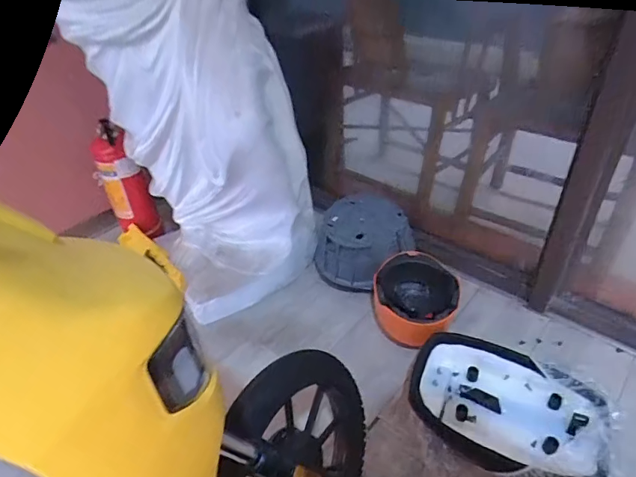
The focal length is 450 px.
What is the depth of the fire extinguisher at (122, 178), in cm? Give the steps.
Edge pixels: (99, 120), (154, 238)
Actual size ≈ 40.1 cm
Apparent size = √((154 − 99)² + (238 − 120)²) = 130 px
Depth = focal length × actual size ÷ apparent size = 450 × 40.1 ÷ 130 = 138.8 cm
